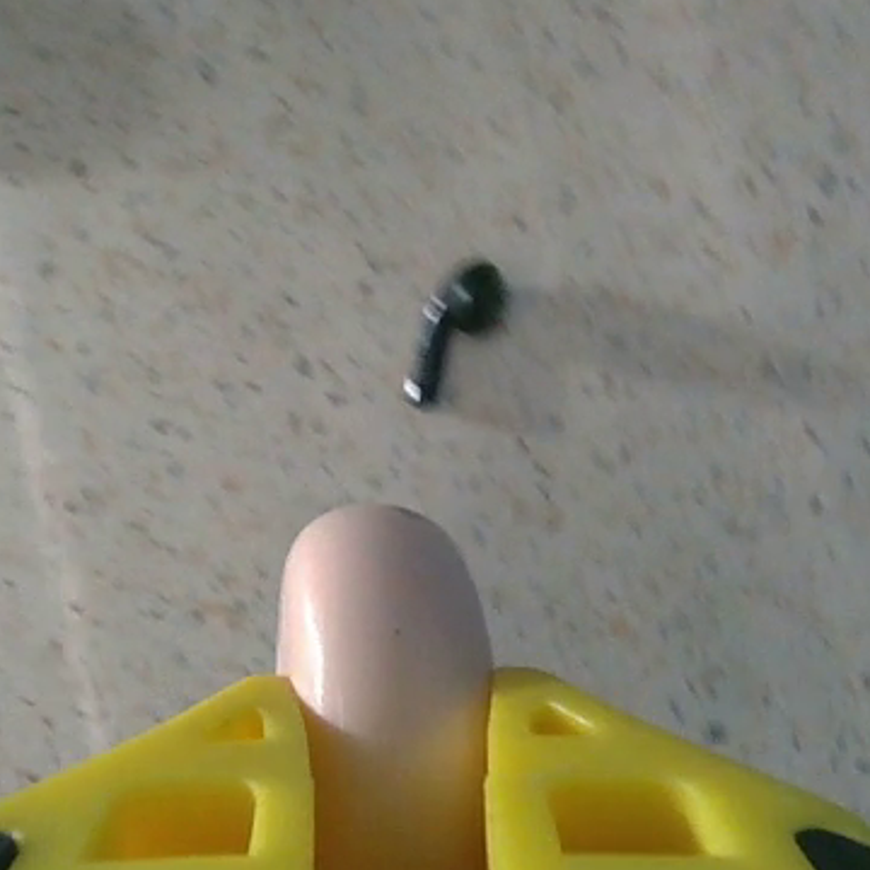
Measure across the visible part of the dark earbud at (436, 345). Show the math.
Physical span: about 3.1 cm
Edge pixels: (404, 389), (493, 269)
Apparent span = sqrt((493 - 404)^2 + (389 - 269)^2) = 149 px
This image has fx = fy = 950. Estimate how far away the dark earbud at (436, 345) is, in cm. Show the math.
Depth = focal length * physical span / apparent span = 950 * 3.1 / 149 = 19.8 cm
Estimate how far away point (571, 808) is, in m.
0.070
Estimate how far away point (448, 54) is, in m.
0.205
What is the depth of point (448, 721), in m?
0.083
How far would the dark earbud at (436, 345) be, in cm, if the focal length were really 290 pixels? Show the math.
Depth = focal length * physical span / apparent span = 290 * 3.1 / 149 = 6.0 cm
